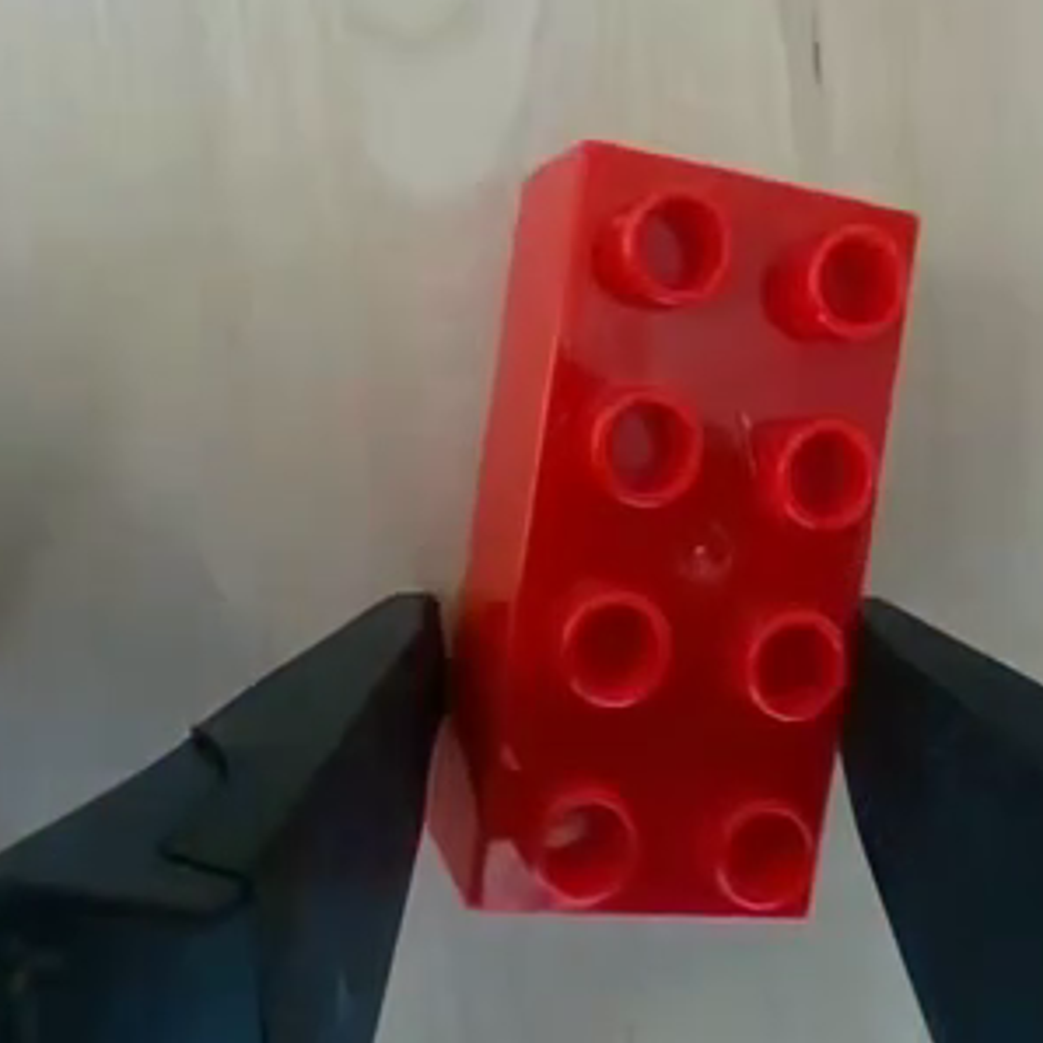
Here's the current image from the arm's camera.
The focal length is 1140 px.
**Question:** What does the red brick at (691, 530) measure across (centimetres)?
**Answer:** 3.3 cm.

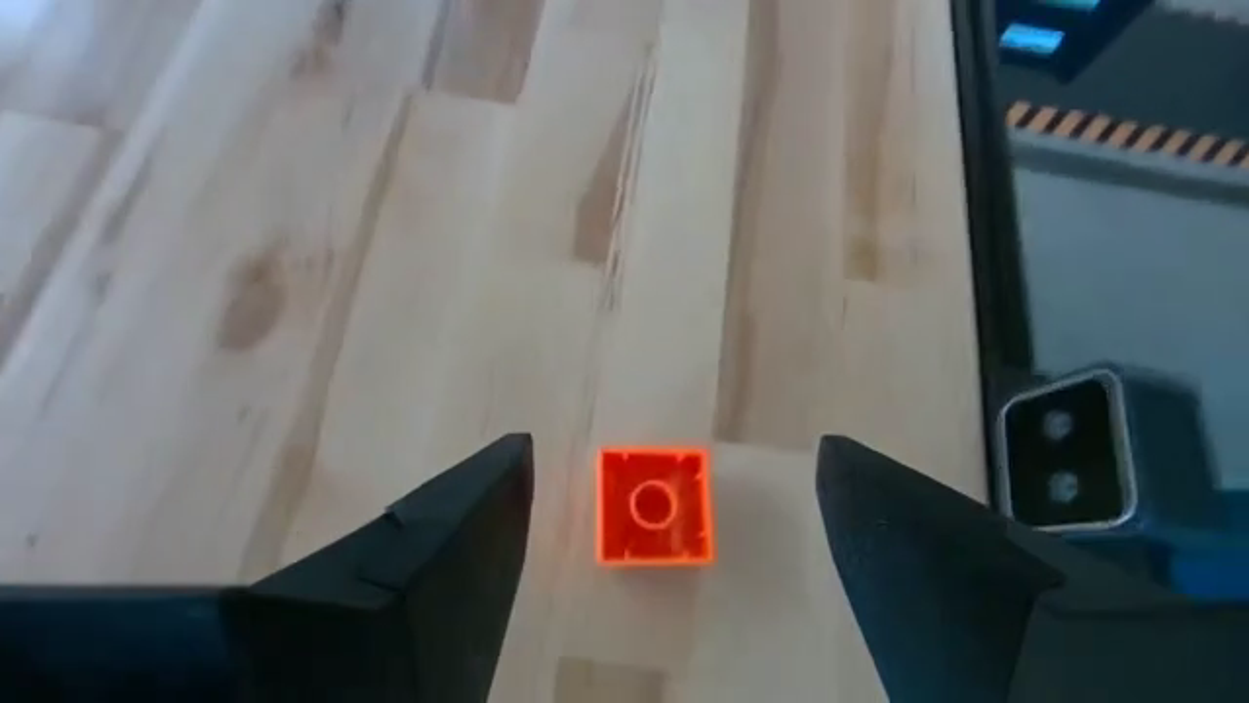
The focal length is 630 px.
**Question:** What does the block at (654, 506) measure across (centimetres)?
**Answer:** 3.1 cm.

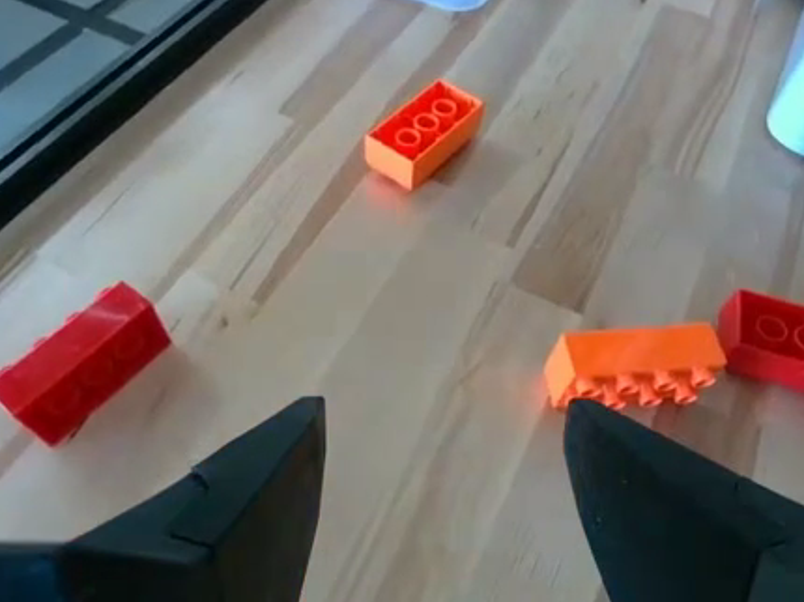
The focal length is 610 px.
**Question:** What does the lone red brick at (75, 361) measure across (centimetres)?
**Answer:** 3.3 cm.

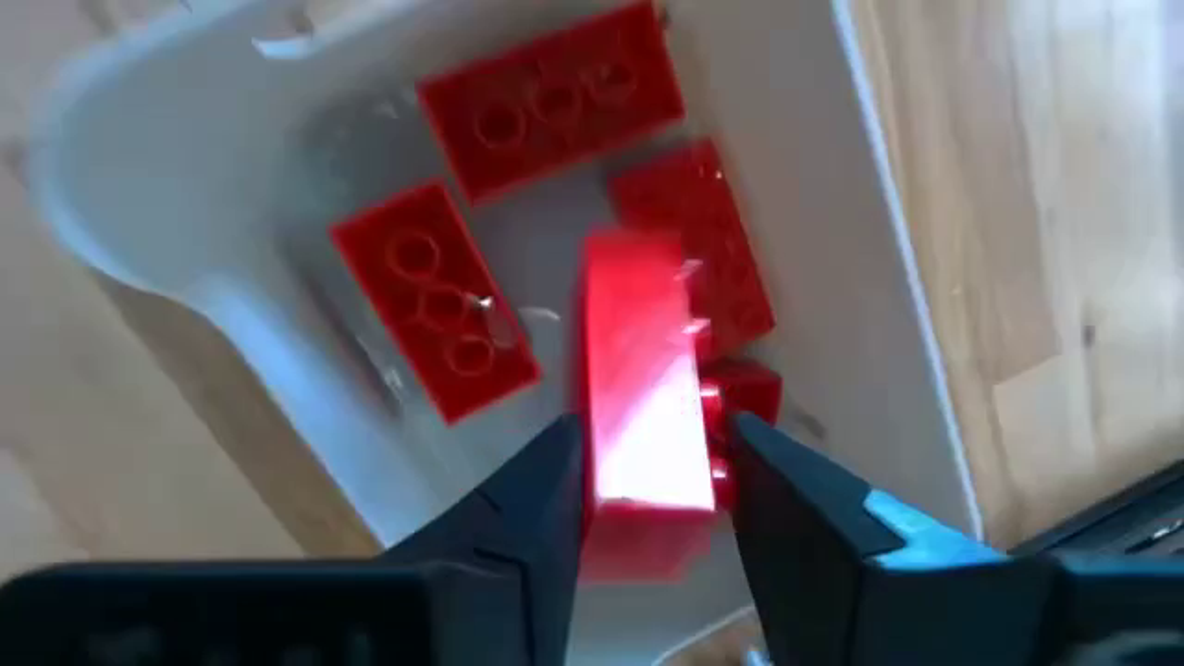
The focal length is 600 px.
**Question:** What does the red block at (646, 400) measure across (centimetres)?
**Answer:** 2.1 cm.

